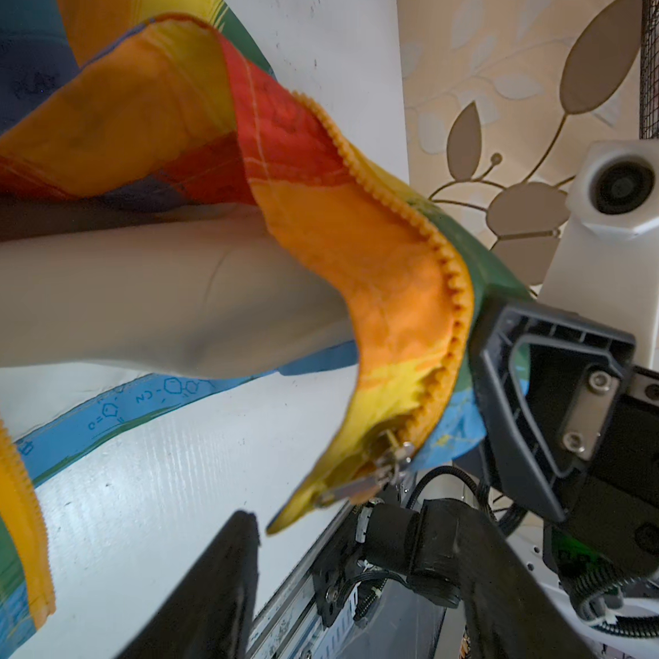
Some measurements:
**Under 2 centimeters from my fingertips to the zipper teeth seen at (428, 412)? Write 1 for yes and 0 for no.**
0

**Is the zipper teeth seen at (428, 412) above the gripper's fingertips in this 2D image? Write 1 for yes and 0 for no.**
1

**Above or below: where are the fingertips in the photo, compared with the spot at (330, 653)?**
above

